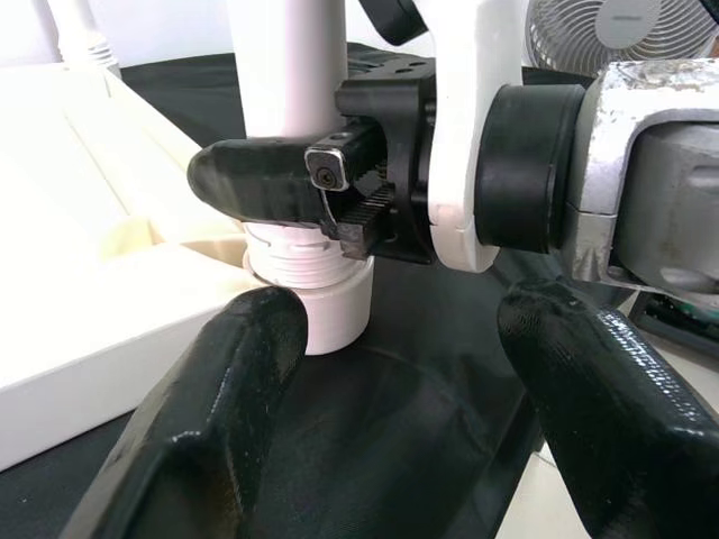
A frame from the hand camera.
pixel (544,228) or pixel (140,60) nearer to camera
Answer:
pixel (544,228)
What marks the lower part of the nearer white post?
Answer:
It has raised rings like screw threads.
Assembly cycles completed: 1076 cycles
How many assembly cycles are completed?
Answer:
1076 cycles have been completed.
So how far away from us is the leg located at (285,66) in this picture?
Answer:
13.8 centimetres
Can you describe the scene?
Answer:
A robot gripper with black-tipped fingers is beside a white cylindrical post at the corner of a white panel, all on a black surface. Another black-fingered gripper appears in the foreground. A fan is in the background at the top right.
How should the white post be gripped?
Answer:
Firmly around its sides, keeping it upright.
